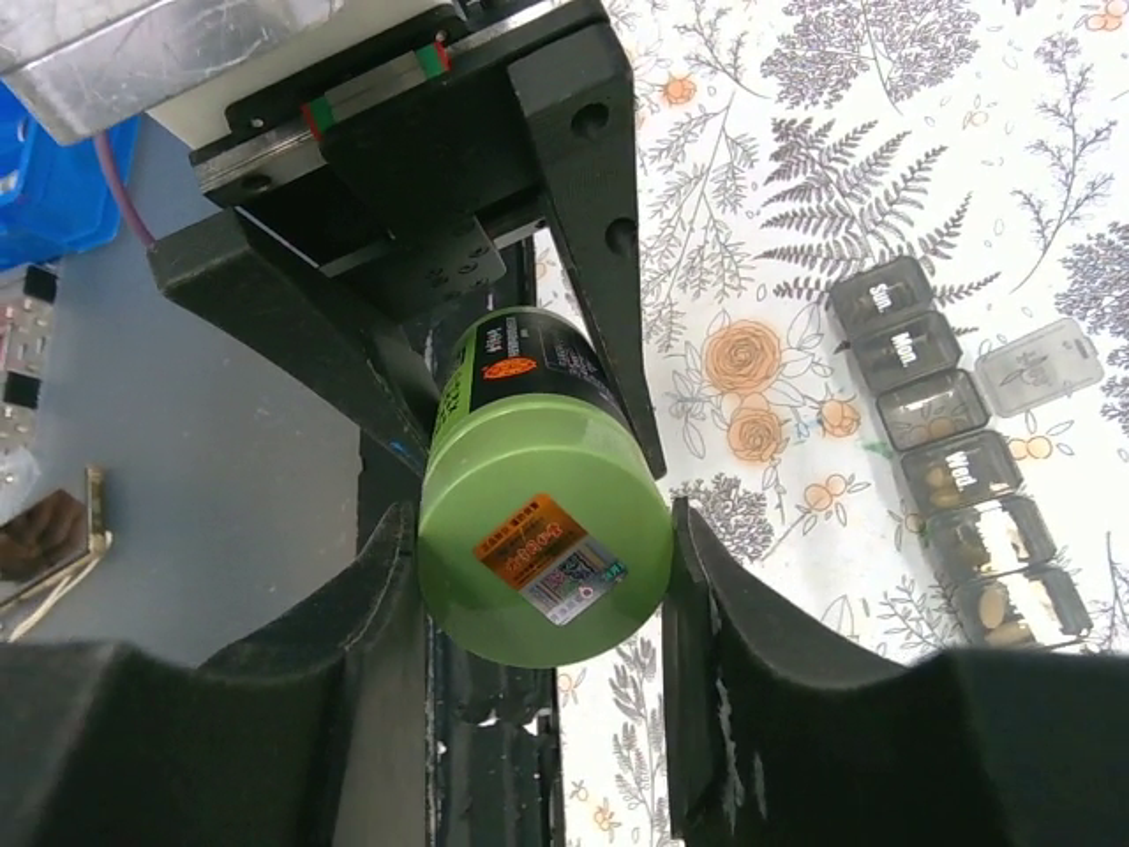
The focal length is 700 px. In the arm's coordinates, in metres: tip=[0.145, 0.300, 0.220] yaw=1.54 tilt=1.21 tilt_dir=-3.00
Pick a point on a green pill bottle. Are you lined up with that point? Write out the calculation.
Green pill bottle: pixel (547, 537)
Going straight down, the gripper lands at: (558, 520)
Offset right in the image ≈ 0.006 m
Offset up in the image ≈ -0.007 m
Image right, in the arm's axes = (cos(yaw), sin(yaw)) = (cos(1.54), sin(1.54)) = (0.031, 1.000)
Image up, in the arm's axes = (-sin(yaw), cos(yaw)) = (-1.000, 0.031)
Move = offset right · image right + offset up · image up = 0.006 · (0.031, 1.000) + (-0.007) · (-1.000, 0.031) = (0.007, 0.006) m
New position = tip + move = (0.145, 0.300) + (0.007, 0.006) = (0.152, 0.306) m
Length of the move = √(0.007² + 0.006²) = 0.009 m
Lined up (within 0.02 m)? 0.009 < 0.02, so yes
